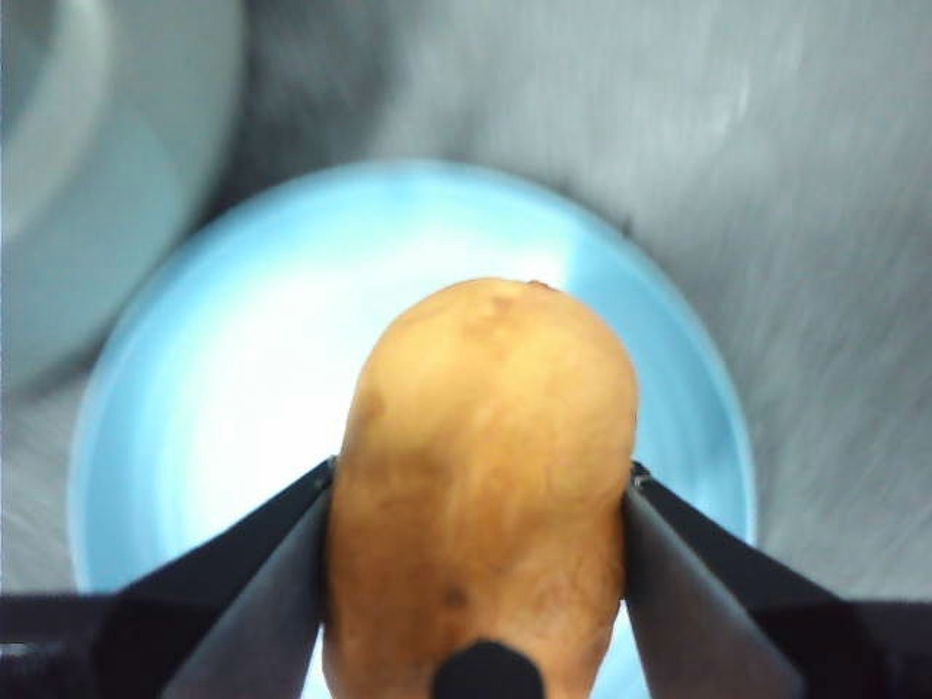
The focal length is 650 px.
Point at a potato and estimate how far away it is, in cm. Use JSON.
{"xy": [481, 488], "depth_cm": 9.5}
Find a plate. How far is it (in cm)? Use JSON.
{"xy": [220, 379], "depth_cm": 21.7}
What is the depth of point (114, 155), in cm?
14.9
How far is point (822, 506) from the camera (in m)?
0.209
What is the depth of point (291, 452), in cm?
21.8
